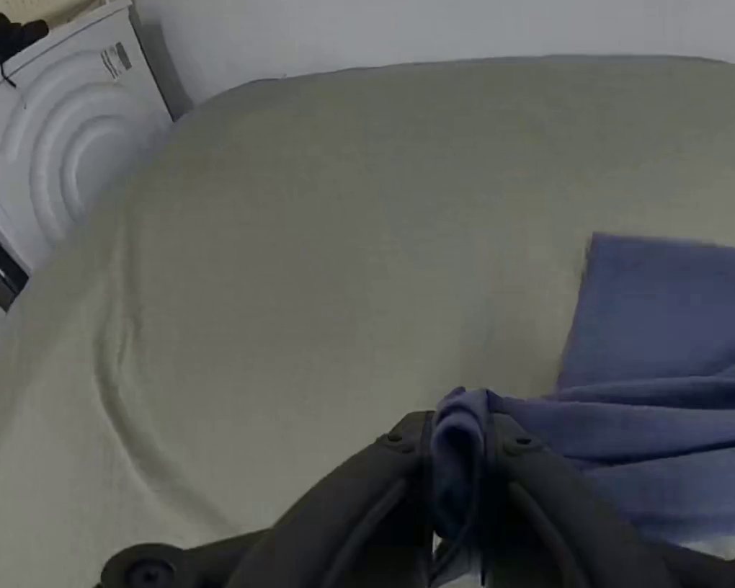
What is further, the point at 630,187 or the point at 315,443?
the point at 630,187

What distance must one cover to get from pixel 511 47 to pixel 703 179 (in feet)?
1.908

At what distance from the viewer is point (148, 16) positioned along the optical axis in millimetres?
904

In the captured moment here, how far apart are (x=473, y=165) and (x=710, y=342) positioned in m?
0.305

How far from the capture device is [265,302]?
364 mm

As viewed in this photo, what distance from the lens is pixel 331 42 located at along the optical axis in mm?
842

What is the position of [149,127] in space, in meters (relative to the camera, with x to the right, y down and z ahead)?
(-0.591, -0.405, 0.934)

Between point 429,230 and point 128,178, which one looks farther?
point 128,178

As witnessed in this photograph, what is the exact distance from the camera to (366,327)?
1.029ft

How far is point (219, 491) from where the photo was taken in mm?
256

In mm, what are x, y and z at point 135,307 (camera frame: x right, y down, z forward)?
(-259, 20, 417)

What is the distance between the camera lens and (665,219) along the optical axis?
0.955 feet

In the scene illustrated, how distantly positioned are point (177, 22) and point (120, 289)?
880mm

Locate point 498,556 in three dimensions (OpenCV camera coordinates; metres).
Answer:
(0.027, 0.064, 0.082)

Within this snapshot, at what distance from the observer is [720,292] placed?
0.722 feet

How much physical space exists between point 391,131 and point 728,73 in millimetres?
630

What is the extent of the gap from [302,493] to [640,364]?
0.230 m

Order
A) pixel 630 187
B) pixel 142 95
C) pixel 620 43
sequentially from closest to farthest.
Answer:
1. pixel 630 187
2. pixel 620 43
3. pixel 142 95

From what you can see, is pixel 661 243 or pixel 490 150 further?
pixel 490 150

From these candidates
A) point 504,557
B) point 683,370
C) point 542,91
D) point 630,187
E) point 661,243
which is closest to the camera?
point 504,557

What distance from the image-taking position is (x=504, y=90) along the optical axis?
0.551 m

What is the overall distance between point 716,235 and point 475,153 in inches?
10.93

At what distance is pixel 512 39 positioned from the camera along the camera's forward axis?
70.5 centimetres
